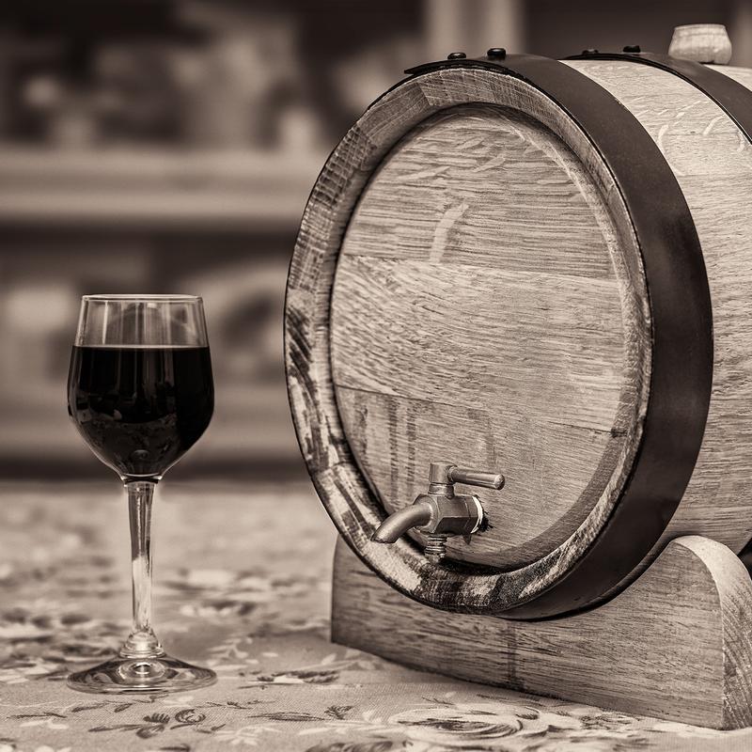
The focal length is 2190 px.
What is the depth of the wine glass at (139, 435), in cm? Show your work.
Edges: (143, 295), (141, 694)
Real size ≈ 19.6 cm
Size in pixels = √((143 − 141)² + (694 − 295)²) = 399 px
Distance = focal length × real size / size in pixels = 2190 × 19.6 / 399 = 107.6 cm
